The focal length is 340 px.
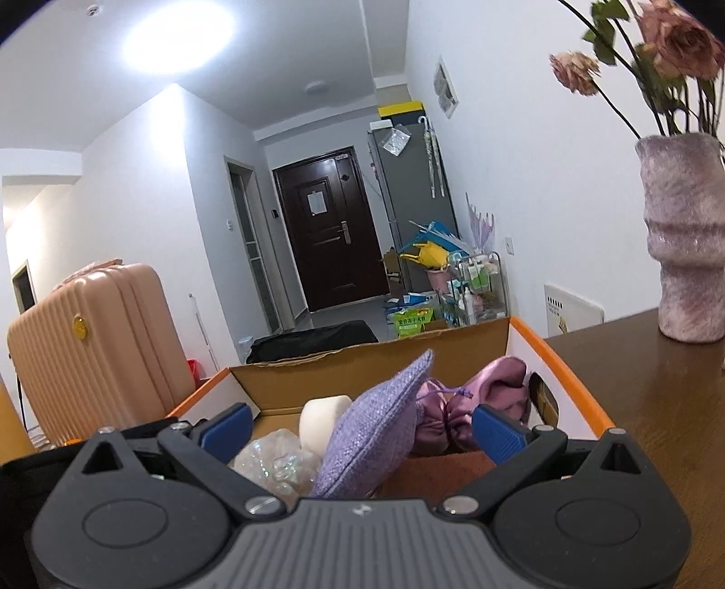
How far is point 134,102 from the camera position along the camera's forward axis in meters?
1.964

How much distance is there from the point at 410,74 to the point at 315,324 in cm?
314.7

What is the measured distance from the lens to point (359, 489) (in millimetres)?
141

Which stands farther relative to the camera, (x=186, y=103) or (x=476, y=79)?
(x=186, y=103)

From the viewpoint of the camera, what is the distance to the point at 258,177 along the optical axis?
378.2 cm

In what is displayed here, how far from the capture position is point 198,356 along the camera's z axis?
2.668m

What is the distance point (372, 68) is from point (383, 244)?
7.722 ft

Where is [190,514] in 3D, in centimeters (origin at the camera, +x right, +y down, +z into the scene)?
(-3.1, 3.4, 4.9)

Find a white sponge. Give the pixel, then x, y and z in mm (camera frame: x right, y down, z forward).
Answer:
(320, 422), at (-32, 71, 243)

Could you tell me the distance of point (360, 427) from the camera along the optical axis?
14.5 cm

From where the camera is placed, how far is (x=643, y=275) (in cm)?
58.5

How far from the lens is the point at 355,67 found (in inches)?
107.79

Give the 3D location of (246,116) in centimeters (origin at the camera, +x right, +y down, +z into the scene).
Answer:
(-141.0, -254.4, 333.0)

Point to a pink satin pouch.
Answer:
(467, 408)

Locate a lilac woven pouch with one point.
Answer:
(381, 426)

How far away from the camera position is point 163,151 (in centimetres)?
218.1

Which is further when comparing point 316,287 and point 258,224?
point 316,287

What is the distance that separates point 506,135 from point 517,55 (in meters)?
0.407

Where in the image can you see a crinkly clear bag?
[277,462]

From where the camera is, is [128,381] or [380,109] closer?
[128,381]

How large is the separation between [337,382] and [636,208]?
75.3 cm

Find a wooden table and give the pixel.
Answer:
(653,408)
